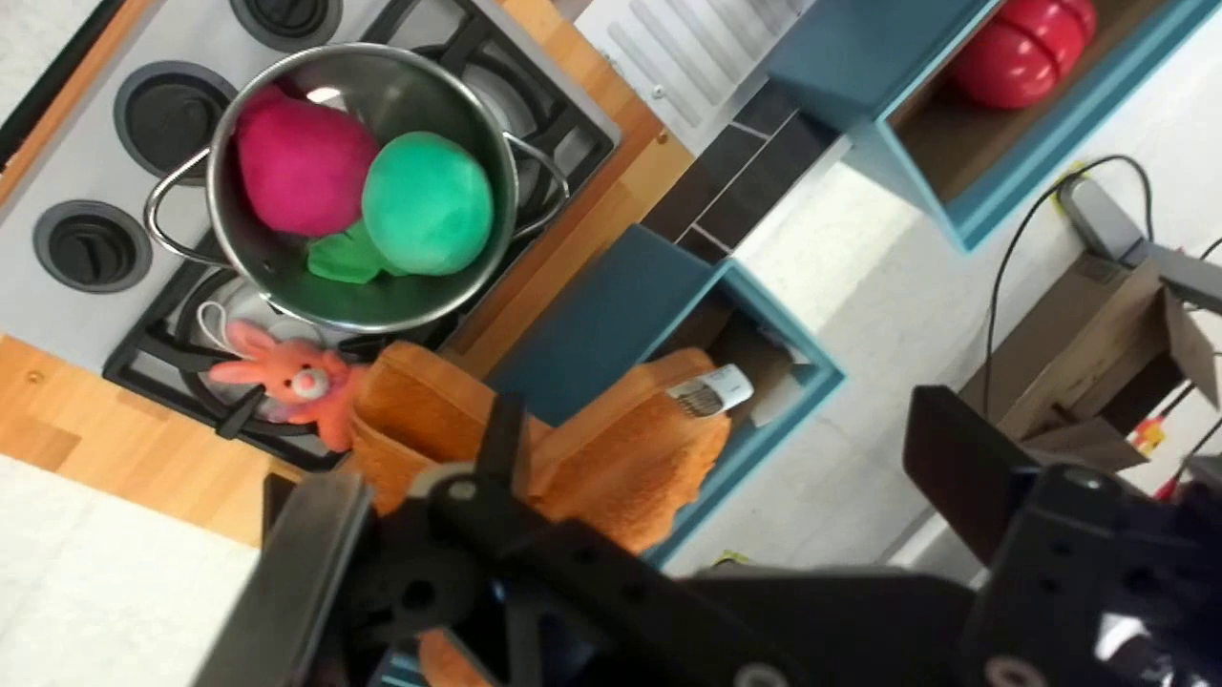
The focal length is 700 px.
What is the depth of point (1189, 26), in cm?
31.0
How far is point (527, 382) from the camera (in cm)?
38.1
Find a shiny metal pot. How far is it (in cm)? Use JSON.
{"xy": [379, 82], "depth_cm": 30.3}
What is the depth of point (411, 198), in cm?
30.1
